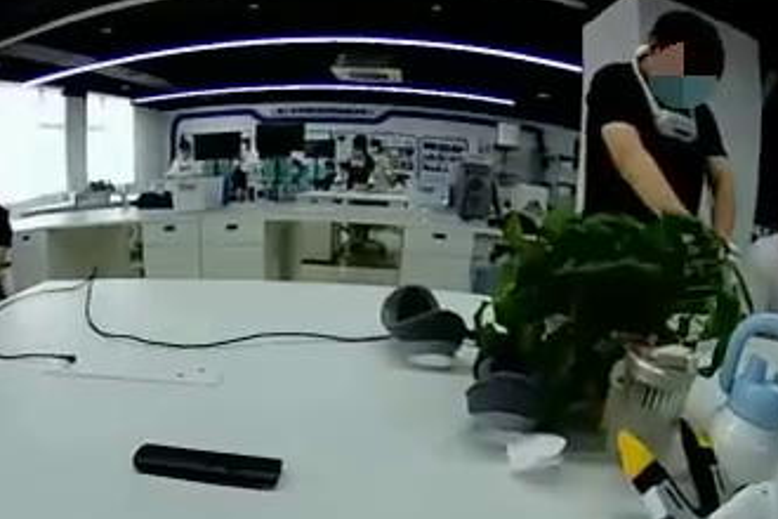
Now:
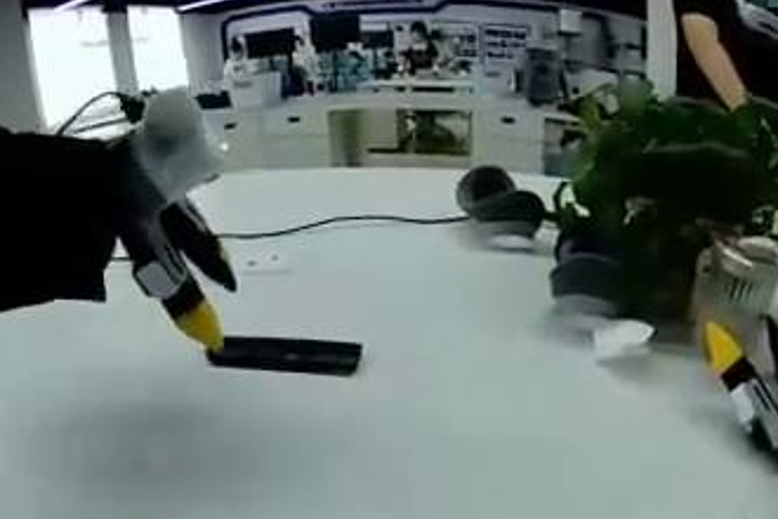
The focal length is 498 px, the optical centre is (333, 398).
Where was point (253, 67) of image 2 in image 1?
[198, 169]
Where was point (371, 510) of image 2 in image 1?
out of view
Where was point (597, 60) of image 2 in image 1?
[531, 173]
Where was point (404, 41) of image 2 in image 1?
[345, 151]
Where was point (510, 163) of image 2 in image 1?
[436, 281]
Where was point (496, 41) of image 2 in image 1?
[433, 154]
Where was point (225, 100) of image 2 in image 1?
[167, 201]
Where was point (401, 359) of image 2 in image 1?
[322, 473]
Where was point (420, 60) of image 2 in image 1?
[358, 172]
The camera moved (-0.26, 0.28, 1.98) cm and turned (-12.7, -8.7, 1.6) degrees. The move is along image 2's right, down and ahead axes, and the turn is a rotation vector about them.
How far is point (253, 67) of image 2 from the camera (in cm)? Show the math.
Match in image 1: (198, 169)
Lens distortion: too large to triangulate
Depth by eye ≈ 429.4 cm
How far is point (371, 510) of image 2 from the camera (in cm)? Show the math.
Match in image 1: out of view, so can't triangulate
Depth by eye ≈ 32.3 cm
